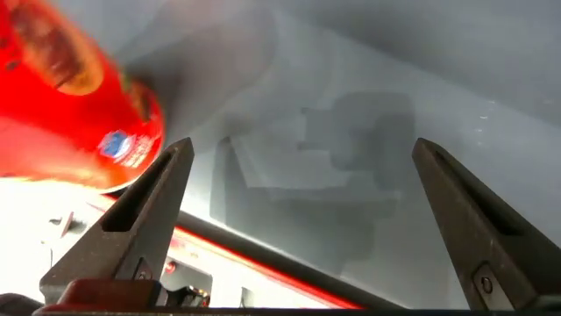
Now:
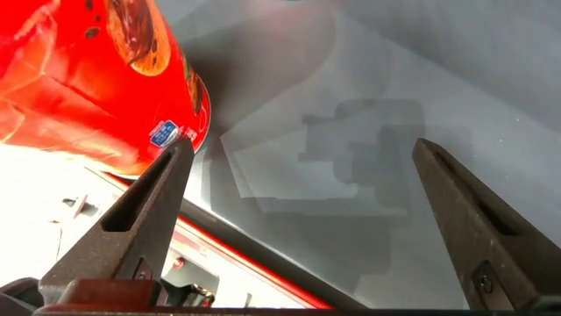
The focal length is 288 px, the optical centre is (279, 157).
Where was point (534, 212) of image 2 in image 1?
hidden
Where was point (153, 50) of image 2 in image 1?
[82, 71]
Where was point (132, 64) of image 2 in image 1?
[61, 87]
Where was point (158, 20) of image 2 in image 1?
[82, 45]
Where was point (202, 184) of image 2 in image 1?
hidden
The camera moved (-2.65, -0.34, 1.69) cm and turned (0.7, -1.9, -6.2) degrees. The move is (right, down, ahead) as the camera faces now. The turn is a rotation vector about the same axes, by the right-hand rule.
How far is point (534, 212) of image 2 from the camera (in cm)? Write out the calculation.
Same point in image 1: hidden, so can't triangulate
Depth by eye ~ 15.4 cm
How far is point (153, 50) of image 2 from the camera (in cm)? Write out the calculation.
Same point in image 1: (82, 71)
Lens distortion: small
Without the rotation = (82, 71) rotated by (-0.7, 1.9, 6.2) degrees = (106, 57)
Disparity in x = 106 - 153 = -47 px
Pixels from centre = 106 - 279 = -173 px
Depth = (focal length * move right - pixels from centre * move ahead) / disparity = (288 * (-2.65) - (-173) * 1.69) / (-47) = (-763.2 - (-292.37)) / (-47) = -470.83 / (-47) = 10.0 cm
